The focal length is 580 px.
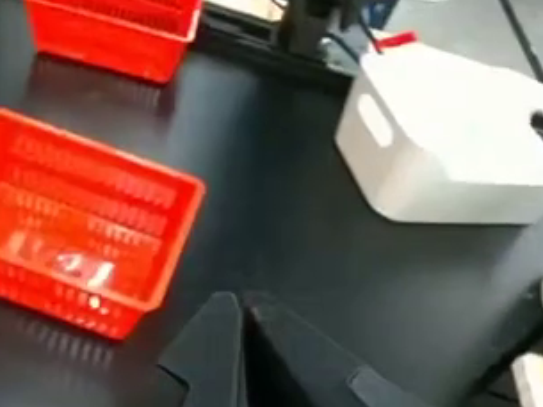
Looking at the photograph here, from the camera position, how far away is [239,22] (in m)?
0.643

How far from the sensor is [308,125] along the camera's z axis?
0.572 meters

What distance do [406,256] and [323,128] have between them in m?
0.162

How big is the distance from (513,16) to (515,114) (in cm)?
313.4

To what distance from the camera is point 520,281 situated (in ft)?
1.631

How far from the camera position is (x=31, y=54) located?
517 millimetres

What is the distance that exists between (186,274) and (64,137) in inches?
4.74

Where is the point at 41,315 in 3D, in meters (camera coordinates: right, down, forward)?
(-0.137, 0.067, 0.331)

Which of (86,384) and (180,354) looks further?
(86,384)

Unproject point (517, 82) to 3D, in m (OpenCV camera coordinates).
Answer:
(0.237, -0.117, 0.603)

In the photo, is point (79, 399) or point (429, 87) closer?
point (79, 399)

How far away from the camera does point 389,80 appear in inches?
19.53

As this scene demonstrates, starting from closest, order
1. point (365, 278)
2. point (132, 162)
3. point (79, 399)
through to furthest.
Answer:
point (79, 399) < point (132, 162) < point (365, 278)

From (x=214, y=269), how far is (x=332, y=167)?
0.581 feet

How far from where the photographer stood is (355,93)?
52.0 cm

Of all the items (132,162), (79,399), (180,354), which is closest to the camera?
(180,354)

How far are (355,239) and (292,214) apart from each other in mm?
53

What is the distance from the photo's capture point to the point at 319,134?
564mm

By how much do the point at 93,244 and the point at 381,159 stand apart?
240 millimetres

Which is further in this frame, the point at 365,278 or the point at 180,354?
the point at 365,278

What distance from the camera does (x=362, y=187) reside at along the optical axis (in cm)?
51.5

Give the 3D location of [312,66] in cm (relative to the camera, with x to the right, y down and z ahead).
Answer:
(4.0, -14.2, 62.2)

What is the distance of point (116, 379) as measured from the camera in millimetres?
318
